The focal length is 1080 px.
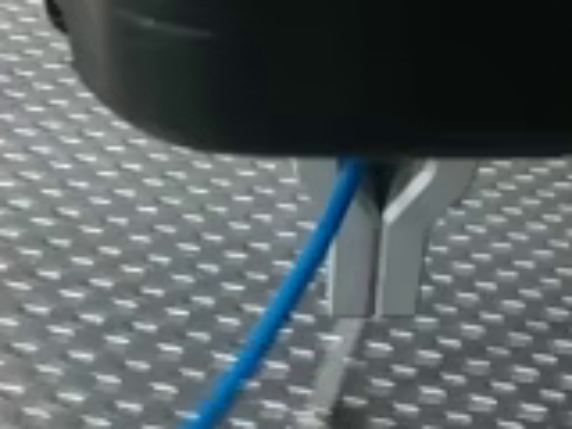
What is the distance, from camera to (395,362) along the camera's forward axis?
0.413m

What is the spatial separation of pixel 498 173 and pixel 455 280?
0.319 feet

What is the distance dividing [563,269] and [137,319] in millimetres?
197

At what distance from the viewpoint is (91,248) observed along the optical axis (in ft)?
1.409

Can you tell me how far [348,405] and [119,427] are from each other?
85 millimetres

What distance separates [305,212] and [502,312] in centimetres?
9.6

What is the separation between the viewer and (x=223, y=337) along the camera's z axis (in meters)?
0.406

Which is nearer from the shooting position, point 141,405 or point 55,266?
point 141,405

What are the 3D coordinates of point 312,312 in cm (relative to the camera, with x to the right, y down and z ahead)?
(1.1, 3.9, 42.7)

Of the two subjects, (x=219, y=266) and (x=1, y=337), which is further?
(x=219, y=266)

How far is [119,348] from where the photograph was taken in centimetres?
39.4

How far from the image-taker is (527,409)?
41.1cm

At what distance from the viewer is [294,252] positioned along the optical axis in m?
0.455

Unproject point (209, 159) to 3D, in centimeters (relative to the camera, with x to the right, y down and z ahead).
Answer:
(-3.5, -2.5, 49.6)

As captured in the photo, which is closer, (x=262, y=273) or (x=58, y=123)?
(x=262, y=273)

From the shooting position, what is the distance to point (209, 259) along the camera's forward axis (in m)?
0.439

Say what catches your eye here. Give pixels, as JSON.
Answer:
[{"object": "blue cable", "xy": [241, 362]}]

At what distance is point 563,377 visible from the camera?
42.8 cm
